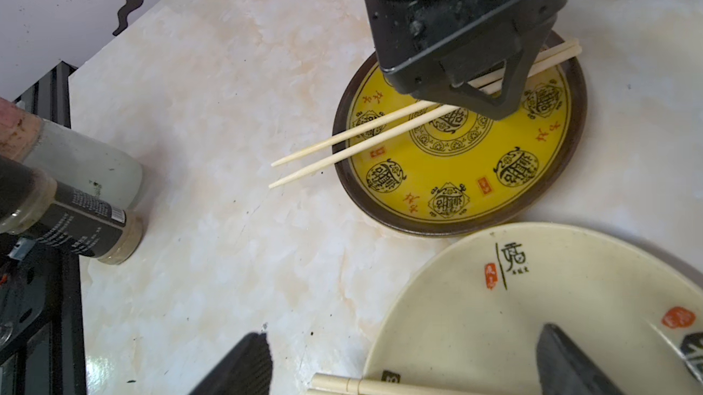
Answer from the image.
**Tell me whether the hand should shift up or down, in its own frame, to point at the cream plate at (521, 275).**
Shift down.

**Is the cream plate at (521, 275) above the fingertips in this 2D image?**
Yes.

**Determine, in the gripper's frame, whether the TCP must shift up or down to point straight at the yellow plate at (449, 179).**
Shift down.

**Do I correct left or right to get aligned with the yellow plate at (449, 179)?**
Hmm, right.

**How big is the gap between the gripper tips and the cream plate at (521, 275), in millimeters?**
90 millimeters in a straight line.

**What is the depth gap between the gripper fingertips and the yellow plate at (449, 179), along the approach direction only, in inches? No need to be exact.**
About 5 inches.

